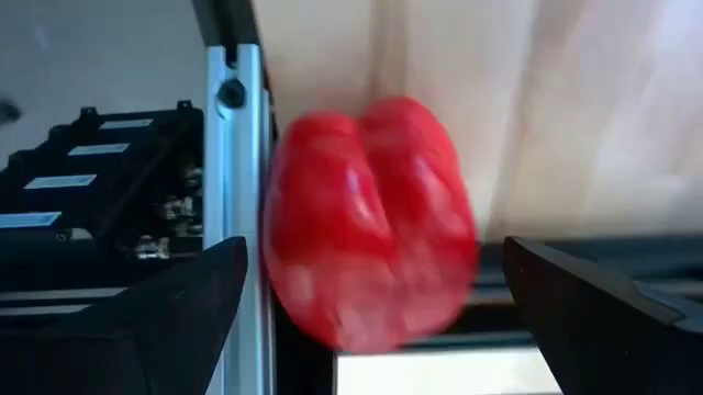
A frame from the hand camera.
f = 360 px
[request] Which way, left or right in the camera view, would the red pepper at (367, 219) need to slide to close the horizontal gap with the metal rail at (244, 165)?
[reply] left
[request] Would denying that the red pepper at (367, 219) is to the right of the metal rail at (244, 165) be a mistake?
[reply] yes
